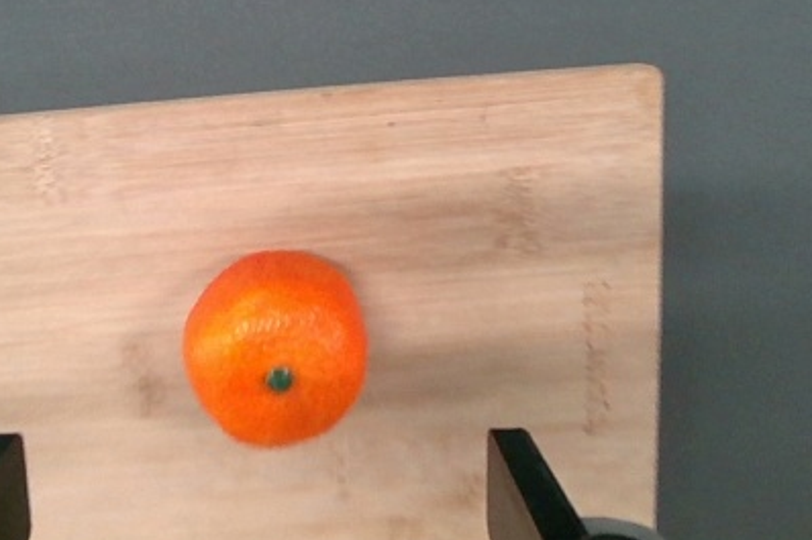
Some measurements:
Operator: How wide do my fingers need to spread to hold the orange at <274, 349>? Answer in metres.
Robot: 0.064 metres.
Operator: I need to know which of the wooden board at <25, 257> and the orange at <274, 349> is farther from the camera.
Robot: The wooden board.
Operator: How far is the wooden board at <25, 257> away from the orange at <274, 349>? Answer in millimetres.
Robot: 117 millimetres.
